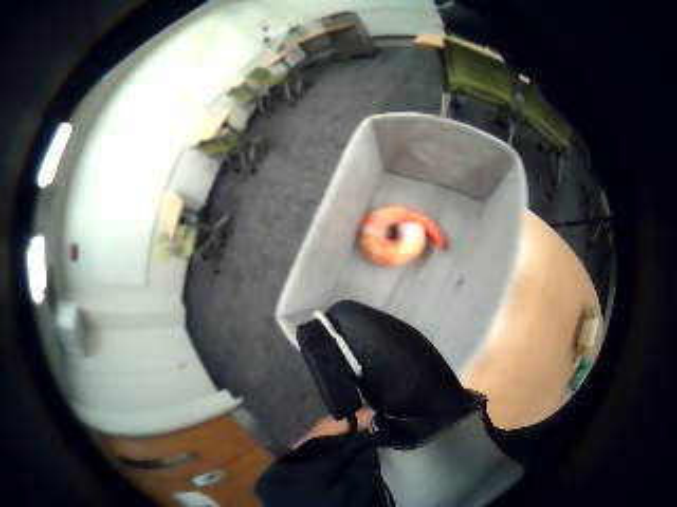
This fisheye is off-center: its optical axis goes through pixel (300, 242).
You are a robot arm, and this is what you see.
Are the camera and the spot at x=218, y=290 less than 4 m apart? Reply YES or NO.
YES.
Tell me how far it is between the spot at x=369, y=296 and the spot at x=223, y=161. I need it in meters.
2.57 m.
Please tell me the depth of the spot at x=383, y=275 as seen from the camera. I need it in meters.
0.27 m.
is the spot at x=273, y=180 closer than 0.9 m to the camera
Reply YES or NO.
NO.
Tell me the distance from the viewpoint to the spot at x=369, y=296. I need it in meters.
0.28 m.
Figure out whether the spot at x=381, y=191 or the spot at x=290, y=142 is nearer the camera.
The spot at x=381, y=191.
